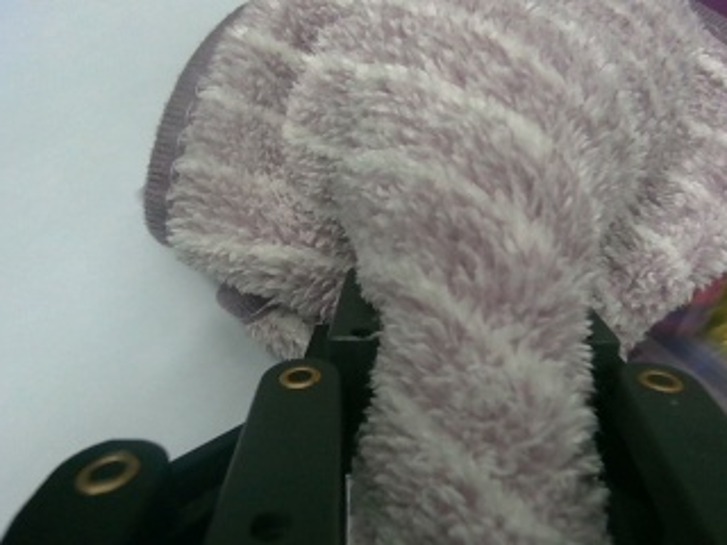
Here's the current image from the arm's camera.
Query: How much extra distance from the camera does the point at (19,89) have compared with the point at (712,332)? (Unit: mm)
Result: 77
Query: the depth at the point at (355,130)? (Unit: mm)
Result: 83
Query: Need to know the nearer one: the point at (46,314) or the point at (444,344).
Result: point at (444,344)
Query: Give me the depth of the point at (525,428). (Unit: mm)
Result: 61
